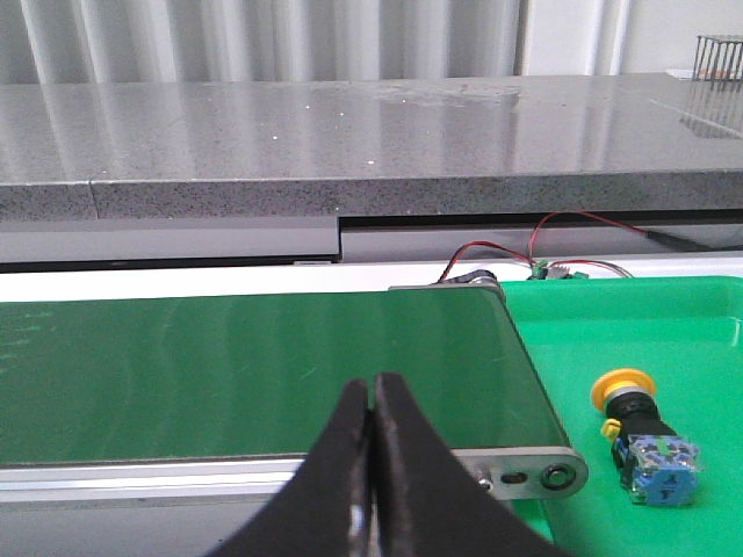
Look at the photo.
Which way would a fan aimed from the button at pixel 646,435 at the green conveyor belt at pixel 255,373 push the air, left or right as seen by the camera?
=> left
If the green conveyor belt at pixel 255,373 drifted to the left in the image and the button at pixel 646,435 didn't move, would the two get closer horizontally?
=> no
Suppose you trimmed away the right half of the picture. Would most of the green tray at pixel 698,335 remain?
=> no
